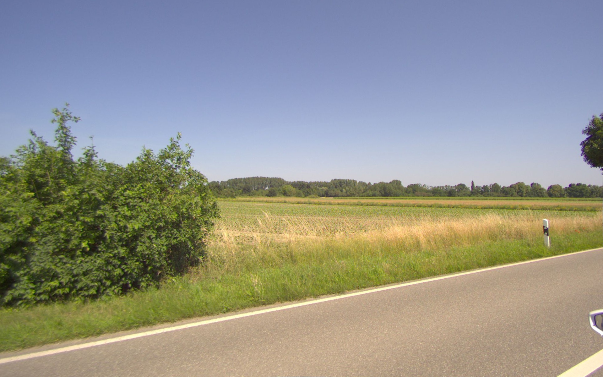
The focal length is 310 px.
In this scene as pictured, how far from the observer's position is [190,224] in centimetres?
574

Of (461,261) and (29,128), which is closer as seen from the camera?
(29,128)

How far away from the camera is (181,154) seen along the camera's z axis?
21.1ft

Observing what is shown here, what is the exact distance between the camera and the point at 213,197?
5.98 m

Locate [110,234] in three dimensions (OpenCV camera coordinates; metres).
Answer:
(-2.86, 0.63, 4.57)

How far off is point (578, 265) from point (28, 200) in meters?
10.5

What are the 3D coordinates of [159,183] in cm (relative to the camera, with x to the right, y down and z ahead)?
(-270, -13, 577)

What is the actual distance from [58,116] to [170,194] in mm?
2119

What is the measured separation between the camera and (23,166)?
16.9 feet

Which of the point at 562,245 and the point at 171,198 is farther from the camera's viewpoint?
the point at 562,245

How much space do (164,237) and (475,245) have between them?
300 inches

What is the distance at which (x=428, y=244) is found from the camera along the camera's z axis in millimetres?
9184

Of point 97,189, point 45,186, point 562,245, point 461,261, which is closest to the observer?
point 97,189

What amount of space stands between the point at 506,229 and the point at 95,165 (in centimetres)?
1259

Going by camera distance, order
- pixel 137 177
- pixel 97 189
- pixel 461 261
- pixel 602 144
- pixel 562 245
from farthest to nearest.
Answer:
pixel 602 144, pixel 562 245, pixel 461 261, pixel 137 177, pixel 97 189

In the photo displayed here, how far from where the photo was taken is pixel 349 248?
26.1ft

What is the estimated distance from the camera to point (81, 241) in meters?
4.62

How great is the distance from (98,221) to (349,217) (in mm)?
33922

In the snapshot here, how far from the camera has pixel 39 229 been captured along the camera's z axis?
4746 mm

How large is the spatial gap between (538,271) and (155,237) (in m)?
7.45

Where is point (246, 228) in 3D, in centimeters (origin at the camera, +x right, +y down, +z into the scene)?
(-408, 258, 2192)

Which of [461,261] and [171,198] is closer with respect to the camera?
[171,198]

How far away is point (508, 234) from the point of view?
446 inches
